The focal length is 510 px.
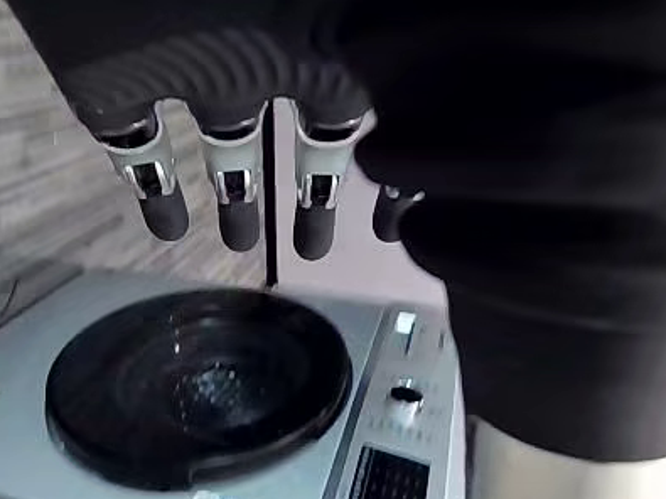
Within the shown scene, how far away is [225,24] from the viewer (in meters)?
0.074

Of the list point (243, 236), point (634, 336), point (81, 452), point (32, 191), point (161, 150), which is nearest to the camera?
point (634, 336)

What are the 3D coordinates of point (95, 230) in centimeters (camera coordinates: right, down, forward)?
(-51.0, -4.3, 106.3)

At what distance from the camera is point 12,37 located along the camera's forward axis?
842mm

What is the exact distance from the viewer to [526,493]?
69 mm

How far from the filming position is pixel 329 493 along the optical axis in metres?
0.540

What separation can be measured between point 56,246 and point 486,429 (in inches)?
41.03

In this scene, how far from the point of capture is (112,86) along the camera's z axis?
3.51 inches

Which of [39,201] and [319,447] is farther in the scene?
[39,201]

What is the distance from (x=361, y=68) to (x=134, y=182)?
10.4 centimetres

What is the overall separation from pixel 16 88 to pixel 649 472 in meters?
1.019

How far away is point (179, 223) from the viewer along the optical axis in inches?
6.74

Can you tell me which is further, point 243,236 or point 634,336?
point 243,236

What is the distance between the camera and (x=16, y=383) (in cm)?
68.5

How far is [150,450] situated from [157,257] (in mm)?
820

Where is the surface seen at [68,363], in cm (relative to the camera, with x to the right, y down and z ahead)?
(-38.1, 16.2, 68.4)

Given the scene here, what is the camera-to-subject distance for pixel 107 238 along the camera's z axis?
3.599 feet

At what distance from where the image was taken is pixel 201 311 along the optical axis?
0.843m

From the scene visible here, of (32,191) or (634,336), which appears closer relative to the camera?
(634,336)

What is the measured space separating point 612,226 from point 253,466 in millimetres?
573

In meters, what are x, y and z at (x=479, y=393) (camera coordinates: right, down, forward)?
(0.020, 0.020, 0.072)

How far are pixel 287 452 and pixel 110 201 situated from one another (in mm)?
768

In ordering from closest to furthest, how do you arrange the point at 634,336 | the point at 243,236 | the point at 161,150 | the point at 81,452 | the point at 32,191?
the point at 634,336
the point at 161,150
the point at 243,236
the point at 81,452
the point at 32,191
